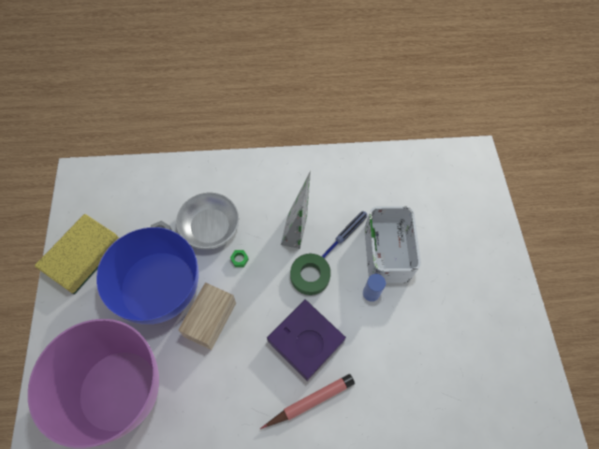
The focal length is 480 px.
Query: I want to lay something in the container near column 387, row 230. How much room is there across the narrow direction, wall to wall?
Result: 65 mm.
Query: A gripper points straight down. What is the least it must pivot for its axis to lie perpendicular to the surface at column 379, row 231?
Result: 0°.
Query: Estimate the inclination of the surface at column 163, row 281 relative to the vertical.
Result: 90°.
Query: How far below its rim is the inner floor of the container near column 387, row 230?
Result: 52 mm.
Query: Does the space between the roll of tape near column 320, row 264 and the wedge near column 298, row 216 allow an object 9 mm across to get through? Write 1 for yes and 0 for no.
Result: 1
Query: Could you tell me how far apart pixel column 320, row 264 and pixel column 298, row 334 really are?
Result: 120 mm.
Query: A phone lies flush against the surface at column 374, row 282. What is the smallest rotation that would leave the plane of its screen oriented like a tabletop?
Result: 1°.
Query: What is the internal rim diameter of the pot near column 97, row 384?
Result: 150 mm.
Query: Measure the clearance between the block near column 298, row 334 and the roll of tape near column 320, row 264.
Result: 15 mm.
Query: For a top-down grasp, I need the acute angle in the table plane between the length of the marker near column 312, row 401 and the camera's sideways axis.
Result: 27°.
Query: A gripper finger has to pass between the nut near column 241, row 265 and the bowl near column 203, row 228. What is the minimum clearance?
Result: 17 mm.
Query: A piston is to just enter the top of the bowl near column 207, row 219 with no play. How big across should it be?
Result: 98 mm.
